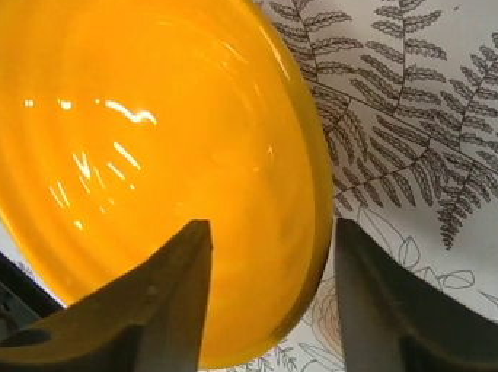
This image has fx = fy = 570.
How far forward of the tool tip is the yellow bowl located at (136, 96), along the tool axis? Write numbers in words.
Answer:
Five centimetres
gripper to the yellow bowl: go left or go right?
Answer:
Left
